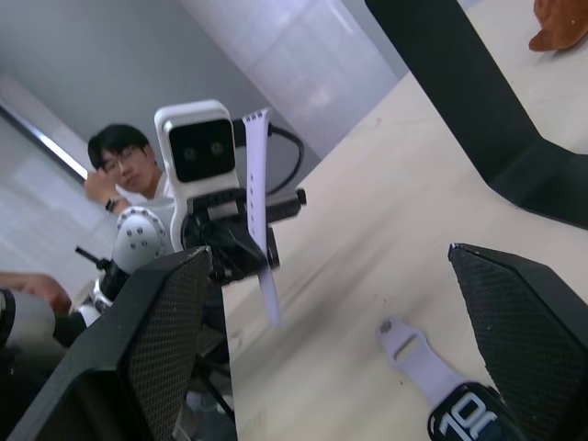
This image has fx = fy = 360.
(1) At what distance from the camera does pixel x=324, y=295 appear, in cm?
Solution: 34.7
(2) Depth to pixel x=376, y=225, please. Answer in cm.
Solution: 37.8
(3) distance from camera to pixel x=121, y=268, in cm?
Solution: 33.2
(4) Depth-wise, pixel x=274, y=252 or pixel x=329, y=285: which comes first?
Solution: pixel x=274, y=252
